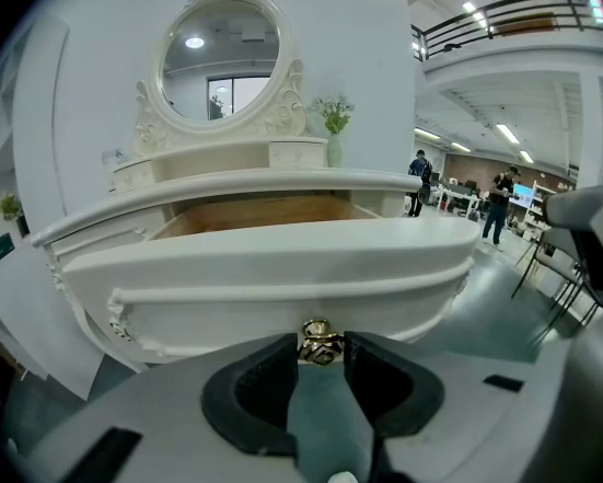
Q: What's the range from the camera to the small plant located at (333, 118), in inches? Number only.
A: 19.2
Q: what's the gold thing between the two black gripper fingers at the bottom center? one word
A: Knob
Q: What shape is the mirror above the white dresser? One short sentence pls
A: The mirror is a rounded oval.
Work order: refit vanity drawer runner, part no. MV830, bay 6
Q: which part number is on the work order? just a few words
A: Part no. MV830
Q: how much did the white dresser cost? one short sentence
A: I can't tell the price from the photo.
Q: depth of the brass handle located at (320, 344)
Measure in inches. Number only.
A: 3.5
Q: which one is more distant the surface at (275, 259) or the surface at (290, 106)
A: surface at (290, 106)
